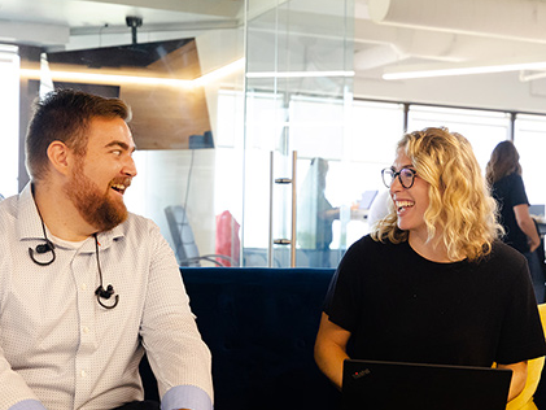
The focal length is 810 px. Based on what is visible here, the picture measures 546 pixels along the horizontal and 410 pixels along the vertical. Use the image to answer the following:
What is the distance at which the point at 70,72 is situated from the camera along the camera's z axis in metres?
4.39

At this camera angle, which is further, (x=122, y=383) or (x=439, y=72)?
(x=439, y=72)

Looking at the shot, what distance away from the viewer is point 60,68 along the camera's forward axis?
14.2ft

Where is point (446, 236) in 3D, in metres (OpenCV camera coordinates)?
(0.42, 0.08, 1.96)

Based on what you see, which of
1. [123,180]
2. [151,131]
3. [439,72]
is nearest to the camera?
[123,180]

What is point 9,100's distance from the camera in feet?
12.9

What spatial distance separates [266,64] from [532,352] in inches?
122

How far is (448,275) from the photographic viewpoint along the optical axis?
193cm

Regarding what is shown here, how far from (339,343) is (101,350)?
61 centimetres

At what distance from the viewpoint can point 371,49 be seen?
1025cm

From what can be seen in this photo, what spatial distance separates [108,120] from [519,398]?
3.98ft

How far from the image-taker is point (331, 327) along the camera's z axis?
2008 millimetres

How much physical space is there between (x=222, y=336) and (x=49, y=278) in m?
0.65

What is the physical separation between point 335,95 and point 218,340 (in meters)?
3.07

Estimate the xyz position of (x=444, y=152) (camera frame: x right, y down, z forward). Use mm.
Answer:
(429, -131, 2028)

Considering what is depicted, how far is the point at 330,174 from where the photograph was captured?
498 centimetres

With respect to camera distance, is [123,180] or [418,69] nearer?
[123,180]

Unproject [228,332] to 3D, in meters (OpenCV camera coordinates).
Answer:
(-0.12, 0.35, 2.19)

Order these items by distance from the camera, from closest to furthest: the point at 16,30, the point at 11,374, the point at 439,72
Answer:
the point at 11,374
the point at 16,30
the point at 439,72

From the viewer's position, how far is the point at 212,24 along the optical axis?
15.8ft

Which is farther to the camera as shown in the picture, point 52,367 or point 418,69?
point 418,69

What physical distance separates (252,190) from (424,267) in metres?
2.78

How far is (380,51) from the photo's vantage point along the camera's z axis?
10.0 m
